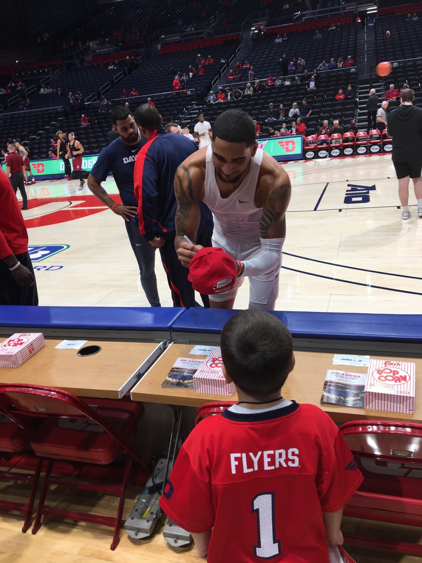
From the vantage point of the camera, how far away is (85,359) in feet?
6.55

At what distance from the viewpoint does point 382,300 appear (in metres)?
3.66

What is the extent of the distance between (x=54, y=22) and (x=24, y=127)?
15669mm

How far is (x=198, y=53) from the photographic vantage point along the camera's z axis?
23734 millimetres

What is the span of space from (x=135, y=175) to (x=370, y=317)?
1.75 meters

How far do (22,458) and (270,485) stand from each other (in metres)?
1.79

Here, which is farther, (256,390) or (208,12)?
(208,12)

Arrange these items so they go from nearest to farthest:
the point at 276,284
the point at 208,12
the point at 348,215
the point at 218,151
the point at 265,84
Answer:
1. the point at 218,151
2. the point at 276,284
3. the point at 348,215
4. the point at 265,84
5. the point at 208,12

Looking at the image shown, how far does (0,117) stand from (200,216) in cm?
2351

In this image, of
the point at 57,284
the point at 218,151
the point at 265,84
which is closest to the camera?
the point at 218,151

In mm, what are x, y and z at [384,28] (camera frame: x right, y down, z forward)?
(7887, -11445, 20234)

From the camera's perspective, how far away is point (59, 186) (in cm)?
1345

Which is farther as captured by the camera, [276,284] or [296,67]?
[296,67]

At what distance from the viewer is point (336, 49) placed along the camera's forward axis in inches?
730

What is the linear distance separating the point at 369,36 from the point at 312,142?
1304cm

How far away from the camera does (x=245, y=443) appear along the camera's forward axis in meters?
1.02

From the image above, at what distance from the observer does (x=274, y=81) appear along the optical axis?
16.8 metres

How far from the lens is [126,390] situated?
171cm

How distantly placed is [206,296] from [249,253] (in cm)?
92

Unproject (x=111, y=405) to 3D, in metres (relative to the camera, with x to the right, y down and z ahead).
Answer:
(-0.47, 0.58, 2.11)

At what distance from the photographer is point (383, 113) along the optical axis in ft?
31.6

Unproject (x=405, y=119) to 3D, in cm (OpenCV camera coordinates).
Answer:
(234, -195, 537)

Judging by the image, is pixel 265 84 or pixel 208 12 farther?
pixel 208 12
